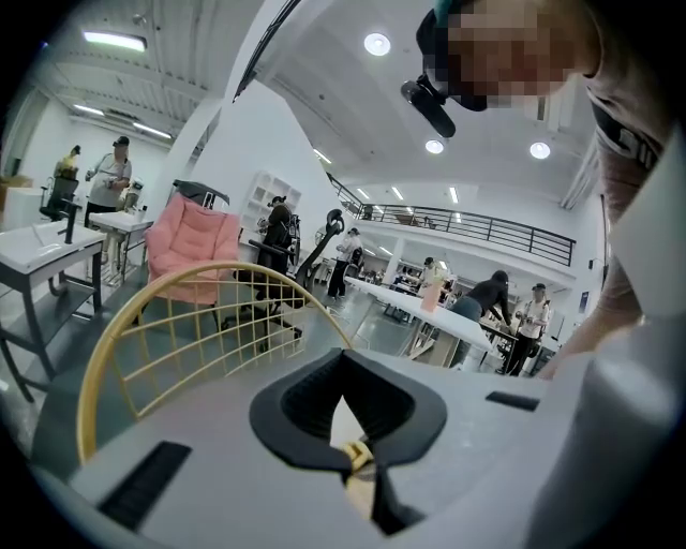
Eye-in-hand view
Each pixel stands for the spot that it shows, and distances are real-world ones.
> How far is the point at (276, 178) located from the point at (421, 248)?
roughly 4.95 metres
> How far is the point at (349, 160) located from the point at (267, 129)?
roughly 4.93 metres
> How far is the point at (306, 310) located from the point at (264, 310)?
roughly 0.93 metres
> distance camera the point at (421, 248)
roughly 5.31 metres
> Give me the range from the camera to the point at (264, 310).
roughly 1.28 metres
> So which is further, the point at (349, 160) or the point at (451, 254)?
the point at (349, 160)
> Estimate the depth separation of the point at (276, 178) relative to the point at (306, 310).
roughly 0.57 metres
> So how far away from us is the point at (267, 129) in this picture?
roughly 2.34 metres
